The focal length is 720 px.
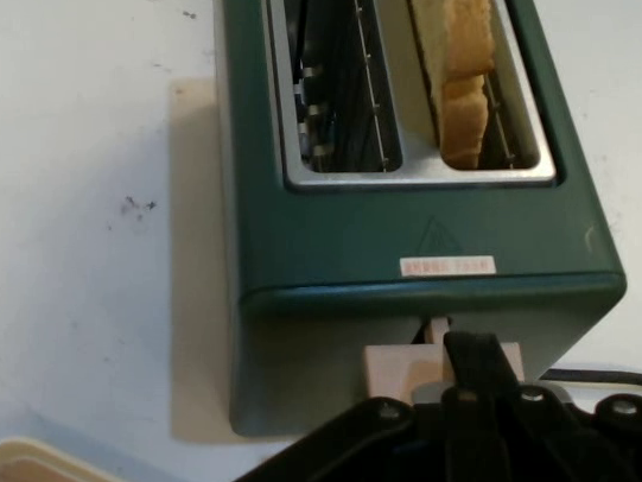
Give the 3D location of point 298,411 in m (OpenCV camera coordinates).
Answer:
(-0.010, 0.073, 0.305)

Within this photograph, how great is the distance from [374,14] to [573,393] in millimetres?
227

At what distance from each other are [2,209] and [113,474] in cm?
15.8

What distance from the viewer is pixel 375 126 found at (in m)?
0.27

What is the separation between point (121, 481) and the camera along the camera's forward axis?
0.32 m

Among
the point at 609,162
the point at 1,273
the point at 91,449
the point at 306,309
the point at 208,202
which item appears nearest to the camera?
the point at 306,309

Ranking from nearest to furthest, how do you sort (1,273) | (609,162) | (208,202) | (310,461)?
1. (310,461)
2. (1,273)
3. (208,202)
4. (609,162)

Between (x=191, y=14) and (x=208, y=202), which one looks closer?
(x=208, y=202)

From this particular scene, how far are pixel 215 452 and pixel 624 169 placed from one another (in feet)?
1.00

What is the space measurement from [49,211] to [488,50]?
0.890ft

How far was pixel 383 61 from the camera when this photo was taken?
0.26 metres

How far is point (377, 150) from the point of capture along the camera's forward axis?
270 millimetres

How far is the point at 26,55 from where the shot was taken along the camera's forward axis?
17.68 inches

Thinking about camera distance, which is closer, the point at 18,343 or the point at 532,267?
the point at 532,267

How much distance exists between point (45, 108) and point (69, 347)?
0.499 feet

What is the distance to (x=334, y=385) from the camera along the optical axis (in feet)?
0.90

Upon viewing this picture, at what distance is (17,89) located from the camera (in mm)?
436

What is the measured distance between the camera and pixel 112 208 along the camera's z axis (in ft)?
1.32

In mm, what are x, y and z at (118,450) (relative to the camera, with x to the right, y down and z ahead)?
(-95, 98, 341)

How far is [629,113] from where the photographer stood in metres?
0.48

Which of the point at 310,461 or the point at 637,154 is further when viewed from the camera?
the point at 637,154

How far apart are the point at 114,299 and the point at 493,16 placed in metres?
0.23

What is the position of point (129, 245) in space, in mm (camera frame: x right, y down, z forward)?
(-103, 2, 394)
